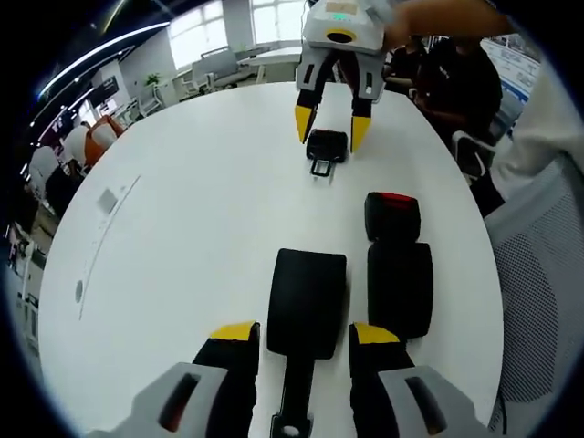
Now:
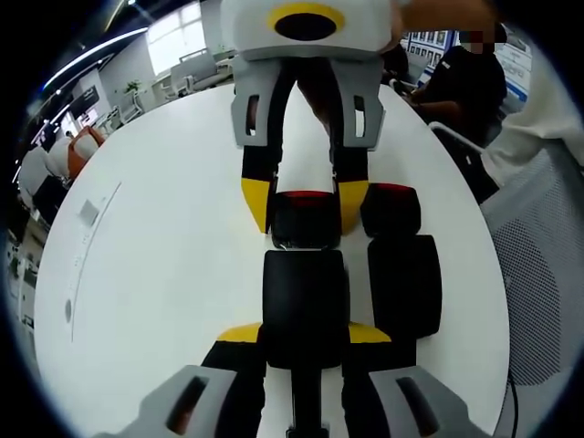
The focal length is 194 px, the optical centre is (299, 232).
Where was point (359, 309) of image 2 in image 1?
[355, 306]
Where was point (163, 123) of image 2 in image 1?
[184, 119]
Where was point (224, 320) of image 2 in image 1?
[233, 306]
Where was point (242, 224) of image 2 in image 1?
[256, 220]
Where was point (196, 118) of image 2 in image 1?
[217, 116]
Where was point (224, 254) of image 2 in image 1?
[238, 246]
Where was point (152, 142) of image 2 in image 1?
[173, 137]
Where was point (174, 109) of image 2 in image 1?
[195, 106]
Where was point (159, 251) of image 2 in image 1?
[176, 239]
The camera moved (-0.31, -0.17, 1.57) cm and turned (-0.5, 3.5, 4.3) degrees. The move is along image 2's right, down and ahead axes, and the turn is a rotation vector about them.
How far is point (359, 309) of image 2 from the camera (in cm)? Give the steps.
In image 1: (355, 306)
Lens distortion: too large to triangulate
Estimated depth ~ 12.5 cm
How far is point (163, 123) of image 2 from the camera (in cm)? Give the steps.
In image 1: (184, 119)
Lens distortion: too large to triangulate
Estimated depth ~ 33.2 cm
